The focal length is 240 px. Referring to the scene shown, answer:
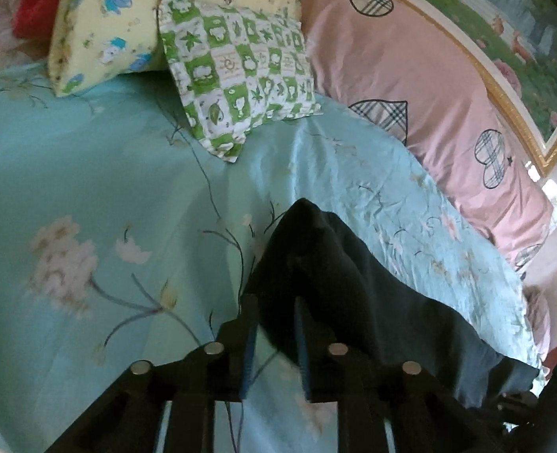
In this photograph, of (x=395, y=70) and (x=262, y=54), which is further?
(x=395, y=70)

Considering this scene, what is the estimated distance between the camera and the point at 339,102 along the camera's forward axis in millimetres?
514

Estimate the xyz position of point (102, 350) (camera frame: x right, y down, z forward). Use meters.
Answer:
(-0.099, 0.068, 0.097)

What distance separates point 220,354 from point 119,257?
110 millimetres

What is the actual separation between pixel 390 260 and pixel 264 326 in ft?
0.727

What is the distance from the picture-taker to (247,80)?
0.267m

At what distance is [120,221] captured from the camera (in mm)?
152

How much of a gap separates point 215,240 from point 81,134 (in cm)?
17.4

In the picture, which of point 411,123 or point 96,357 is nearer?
point 96,357

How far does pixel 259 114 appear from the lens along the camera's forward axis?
1.038ft

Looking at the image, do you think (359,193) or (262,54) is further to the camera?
(359,193)

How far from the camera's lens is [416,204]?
0.473 meters

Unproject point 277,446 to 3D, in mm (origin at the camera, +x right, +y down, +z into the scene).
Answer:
(0, 134, 105)

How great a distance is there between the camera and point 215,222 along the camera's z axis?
0.199m

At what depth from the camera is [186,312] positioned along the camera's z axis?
0.140 m

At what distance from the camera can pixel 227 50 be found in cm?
23.4

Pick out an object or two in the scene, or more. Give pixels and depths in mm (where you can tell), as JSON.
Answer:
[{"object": "green-and-white checked pillow", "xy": [241, 65], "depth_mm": 254}, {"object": "turquoise floral bed sheet", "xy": [83, 171], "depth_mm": 150}, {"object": "yellow printed pillow", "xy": [115, 21]}, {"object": "pink quilt", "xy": [419, 72], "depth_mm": 427}]

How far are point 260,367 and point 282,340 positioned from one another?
0.023 metres
